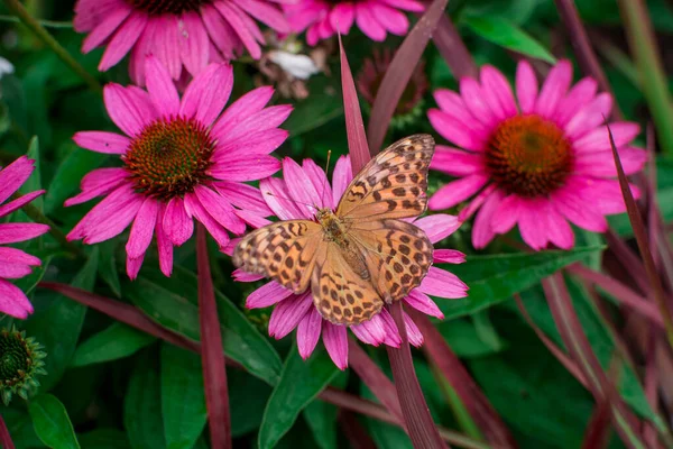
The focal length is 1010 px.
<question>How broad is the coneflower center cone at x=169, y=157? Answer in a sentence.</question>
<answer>The real-world width of the coneflower center cone at x=169, y=157 is close to 0.031 m.</answer>
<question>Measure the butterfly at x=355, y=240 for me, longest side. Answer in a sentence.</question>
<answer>In real life, the butterfly at x=355, y=240 is about 0.064 m long.</answer>
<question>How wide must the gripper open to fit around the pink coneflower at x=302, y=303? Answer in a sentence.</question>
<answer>Edge to edge, the pink coneflower at x=302, y=303 spans 0.071 m.</answer>
